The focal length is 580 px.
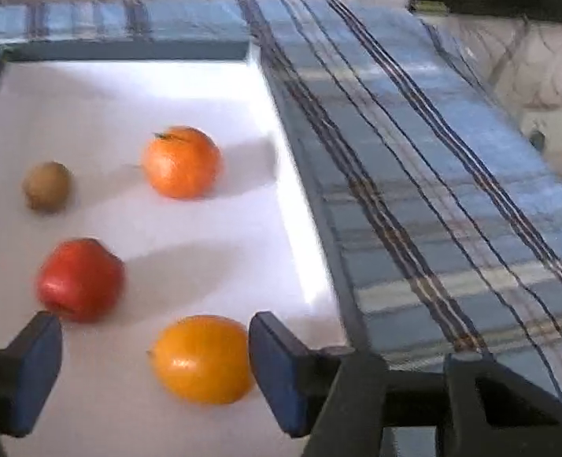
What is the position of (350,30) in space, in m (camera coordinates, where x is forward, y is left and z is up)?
(0.481, -0.064, 0.167)

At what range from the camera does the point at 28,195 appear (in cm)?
26.4

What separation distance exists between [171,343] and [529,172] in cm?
27.5

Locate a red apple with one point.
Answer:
(80, 280)

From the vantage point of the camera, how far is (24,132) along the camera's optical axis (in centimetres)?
32.5

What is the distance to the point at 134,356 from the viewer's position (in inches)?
8.62

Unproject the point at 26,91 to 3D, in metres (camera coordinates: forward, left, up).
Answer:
(0.346, 0.163, 0.089)

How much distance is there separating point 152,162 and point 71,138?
0.08 metres

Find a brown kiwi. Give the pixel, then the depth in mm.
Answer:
(47, 186), 263 mm

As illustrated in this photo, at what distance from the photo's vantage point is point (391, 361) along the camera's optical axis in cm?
23.2

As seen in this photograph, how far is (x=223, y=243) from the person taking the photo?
10.83 inches

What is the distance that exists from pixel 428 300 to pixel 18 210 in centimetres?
20.4

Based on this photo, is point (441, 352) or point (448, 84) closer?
point (441, 352)

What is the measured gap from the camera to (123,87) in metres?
0.36

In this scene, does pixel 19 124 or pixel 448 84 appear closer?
pixel 19 124

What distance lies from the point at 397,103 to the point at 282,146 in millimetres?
137

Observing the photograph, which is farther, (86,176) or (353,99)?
(353,99)

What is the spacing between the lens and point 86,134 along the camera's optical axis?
330 mm

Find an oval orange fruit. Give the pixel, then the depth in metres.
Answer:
(202, 359), 0.189 metres

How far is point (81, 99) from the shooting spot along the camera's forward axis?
35.7cm
